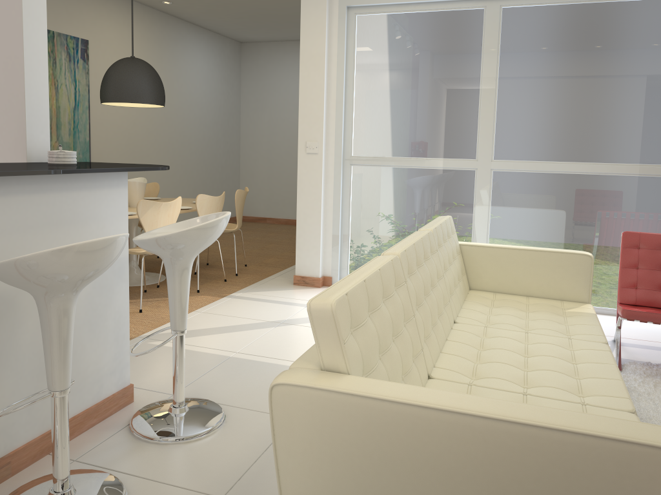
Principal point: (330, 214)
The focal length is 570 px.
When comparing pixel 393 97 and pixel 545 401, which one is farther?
pixel 393 97

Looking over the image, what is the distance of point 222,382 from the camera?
3217 mm

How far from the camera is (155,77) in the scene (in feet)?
17.7

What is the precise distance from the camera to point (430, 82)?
5.14m

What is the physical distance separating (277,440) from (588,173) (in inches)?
163

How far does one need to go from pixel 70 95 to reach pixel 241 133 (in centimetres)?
407

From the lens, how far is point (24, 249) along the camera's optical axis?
7.40 ft

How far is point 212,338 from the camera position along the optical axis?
13.0 ft

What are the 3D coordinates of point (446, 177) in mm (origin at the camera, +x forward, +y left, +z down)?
(5177, -1050, -329)

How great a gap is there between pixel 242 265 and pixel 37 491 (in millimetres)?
4414

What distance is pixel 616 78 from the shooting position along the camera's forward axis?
4.65 m

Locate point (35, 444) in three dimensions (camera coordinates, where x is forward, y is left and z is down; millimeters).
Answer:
(2353, 1216, 951)

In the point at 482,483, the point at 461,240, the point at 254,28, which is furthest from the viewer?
the point at 254,28

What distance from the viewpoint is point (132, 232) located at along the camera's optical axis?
5597 mm

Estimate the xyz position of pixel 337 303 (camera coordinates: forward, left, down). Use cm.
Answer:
(150, -2, 24)

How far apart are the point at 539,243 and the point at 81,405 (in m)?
3.83

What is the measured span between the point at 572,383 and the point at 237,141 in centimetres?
865

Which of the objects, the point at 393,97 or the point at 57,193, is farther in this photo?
the point at 393,97

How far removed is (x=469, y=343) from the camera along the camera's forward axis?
2648 mm

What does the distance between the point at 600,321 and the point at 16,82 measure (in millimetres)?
4448

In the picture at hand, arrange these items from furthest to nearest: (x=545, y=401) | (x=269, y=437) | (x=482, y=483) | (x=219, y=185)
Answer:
(x=219, y=185), (x=269, y=437), (x=545, y=401), (x=482, y=483)

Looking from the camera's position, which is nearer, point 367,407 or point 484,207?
point 367,407

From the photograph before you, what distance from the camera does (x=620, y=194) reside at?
472 cm
